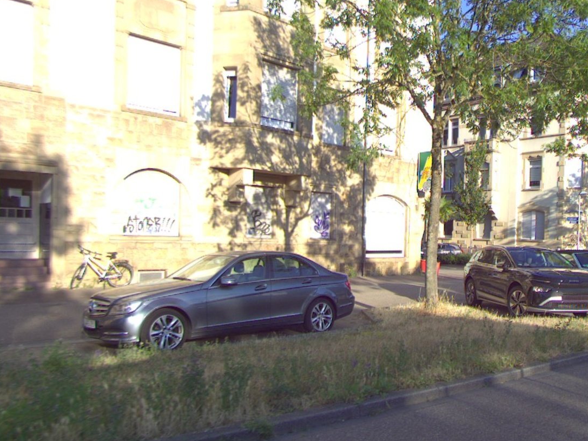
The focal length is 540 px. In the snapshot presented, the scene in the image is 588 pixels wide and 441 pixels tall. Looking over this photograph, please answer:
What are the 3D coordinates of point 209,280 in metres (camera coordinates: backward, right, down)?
(-8.14, -1.22, 0.86)

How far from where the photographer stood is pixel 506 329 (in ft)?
25.2

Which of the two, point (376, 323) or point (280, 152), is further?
point (280, 152)

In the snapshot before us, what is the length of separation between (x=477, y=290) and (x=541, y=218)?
2569 centimetres

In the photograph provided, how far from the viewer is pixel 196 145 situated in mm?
17322

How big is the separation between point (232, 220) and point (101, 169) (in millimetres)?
4263

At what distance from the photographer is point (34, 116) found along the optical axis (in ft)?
48.3

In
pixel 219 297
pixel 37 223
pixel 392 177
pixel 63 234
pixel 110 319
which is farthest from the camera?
pixel 392 177

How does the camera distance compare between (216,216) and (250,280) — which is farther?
(216,216)

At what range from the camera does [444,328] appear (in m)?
8.20

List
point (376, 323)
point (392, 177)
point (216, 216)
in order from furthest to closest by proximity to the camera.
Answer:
point (392, 177) → point (216, 216) → point (376, 323)

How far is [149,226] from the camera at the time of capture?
54.6 ft

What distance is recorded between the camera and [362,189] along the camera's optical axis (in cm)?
2150

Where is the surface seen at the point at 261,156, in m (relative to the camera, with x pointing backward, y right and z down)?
(-17.52, -0.99, -1.96)

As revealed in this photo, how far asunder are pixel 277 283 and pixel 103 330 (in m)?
2.60

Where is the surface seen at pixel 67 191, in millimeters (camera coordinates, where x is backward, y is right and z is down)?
(-15193, -5913, -713)

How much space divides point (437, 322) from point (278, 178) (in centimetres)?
1105

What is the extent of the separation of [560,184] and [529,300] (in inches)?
1087

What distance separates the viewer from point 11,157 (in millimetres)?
14431

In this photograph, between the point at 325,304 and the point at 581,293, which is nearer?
the point at 325,304

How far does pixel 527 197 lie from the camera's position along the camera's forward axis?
36.6m

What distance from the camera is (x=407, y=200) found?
76.1 feet

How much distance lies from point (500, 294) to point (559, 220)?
26.2 m
